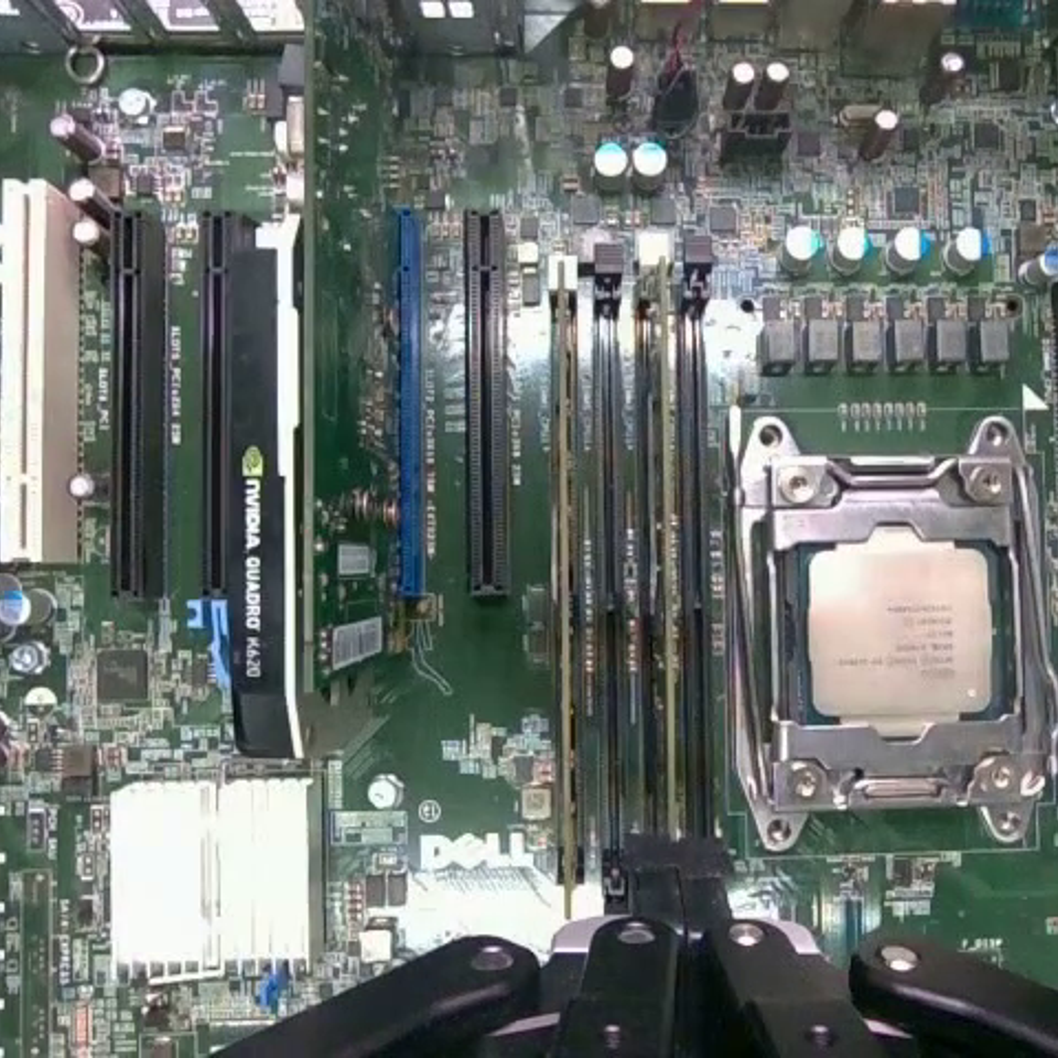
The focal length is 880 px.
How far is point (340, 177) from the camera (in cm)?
15.2
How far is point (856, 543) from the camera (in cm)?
20.6
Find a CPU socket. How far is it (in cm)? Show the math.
Location: (893, 677)
Edge pixels: (893, 457), (893, 807)
Apparent size = 807 - 457 = 350 px
Actual size ≈ 8.3 cm
Distance from the camera = focal length × actual size / apparent size = 880 × 8.3 / 350 = 20.9 cm
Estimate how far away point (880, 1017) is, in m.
0.102
